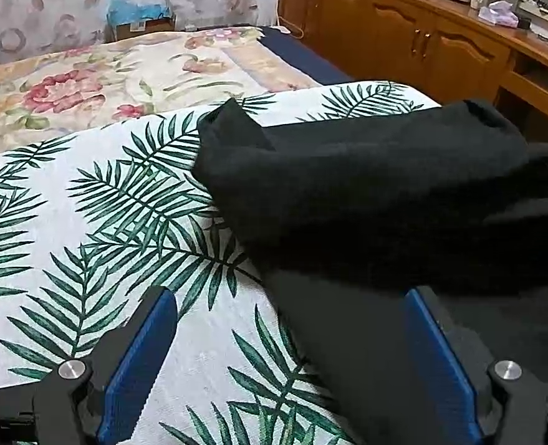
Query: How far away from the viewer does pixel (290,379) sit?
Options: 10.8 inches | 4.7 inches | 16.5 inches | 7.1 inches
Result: 7.1 inches
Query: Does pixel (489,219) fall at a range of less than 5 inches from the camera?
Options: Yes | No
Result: No
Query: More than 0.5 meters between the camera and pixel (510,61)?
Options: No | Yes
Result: Yes
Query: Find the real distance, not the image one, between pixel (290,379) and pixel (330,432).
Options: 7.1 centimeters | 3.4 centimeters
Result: 3.4 centimeters
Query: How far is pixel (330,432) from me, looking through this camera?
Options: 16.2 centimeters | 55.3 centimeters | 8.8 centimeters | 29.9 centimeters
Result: 16.2 centimeters
